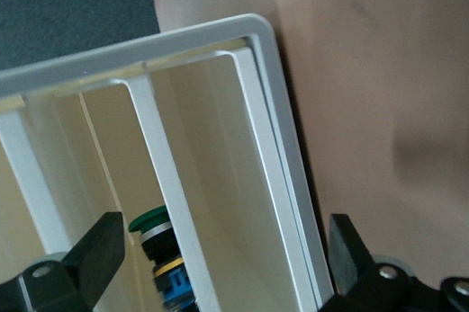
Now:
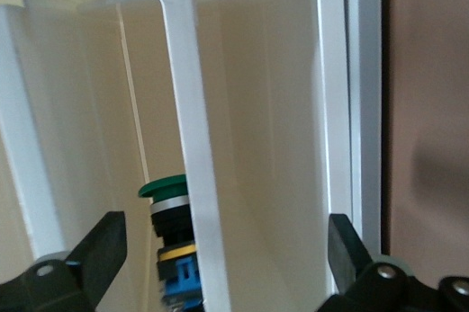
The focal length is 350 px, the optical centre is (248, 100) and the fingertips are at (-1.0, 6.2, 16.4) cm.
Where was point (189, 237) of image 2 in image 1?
[176, 253]
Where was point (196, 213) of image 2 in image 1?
[178, 231]
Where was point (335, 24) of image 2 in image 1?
[251, 77]
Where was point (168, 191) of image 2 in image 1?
[152, 221]
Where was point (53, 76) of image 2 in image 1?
[49, 151]
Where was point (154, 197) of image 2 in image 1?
[141, 229]
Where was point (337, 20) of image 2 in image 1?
[252, 74]
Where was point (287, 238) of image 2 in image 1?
[258, 245]
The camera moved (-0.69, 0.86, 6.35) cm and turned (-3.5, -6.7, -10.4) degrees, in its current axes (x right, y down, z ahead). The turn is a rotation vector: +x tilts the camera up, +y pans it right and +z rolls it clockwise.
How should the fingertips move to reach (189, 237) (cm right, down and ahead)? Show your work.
Match in image 1: (176, 253)
Lens distortion: small
With the camera's turn undone = (176, 253) rotated by (3.5, 6.7, 10.4) degrees = (196, 214)
Shift in y = 214 - 237 = -23 px
Pixels from centre = 214 - 100 = 114 px
Depth = (focal length × move down - pixels from centre × move ahead) / shift = (350 × 0.86 - 114 × 6.35) / (-23) = (301 - 723.9) / (-23) = -422.9 / (-23) = 18.4 cm
Right of the camera = (x - centre x) × depth / focal length = (189 - 248) × 18.4 / 350 = -3.1 cm
Down from the camera = (y - centre y) × depth / focal length = (237 - 100) × 18.4 / 350 = 7.2 cm
Offset = (right, down, depth) - fingertips = (-3.1, 7.2, 18.4) - (-1.0, 6.2, 16.4) = (-2.1, 1.0, 2.0) cm
Between the fingers? no
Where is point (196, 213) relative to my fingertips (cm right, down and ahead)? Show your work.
Match in image 1: (178, 231)
Lens distortion: small
With the camera's turn undone = (178, 231) rotated by (3.5, 6.7, 10.4) degrees = (201, 194)
Shift in y = 194 - 213 = -19 px
Pixels from centre = 194 - 100 = 94 px
Depth = (focal length × move down - pixels from centre × move ahead) / shift = (350 × 0.86 - 94 × 6.35) / (-19) = (301 - 596.9) / (-19) = -295.9 / (-19) = 15.6 cm
Right of the camera = (x - centre x) × depth / focal length = (196 - 248) × 15.6 / 350 = -2.3 cm
Down from the camera = (y - centre y) × depth / focal length = (213 - 100) × 15.6 / 350 = 5.0 cm
Offset = (right, down, depth) - fingertips = (-2.3, 5.0, 15.6) - (-1.0, 6.2, 16.4) = (-1.3, -1.2, -0.8) cm
Between the fingers? maybe
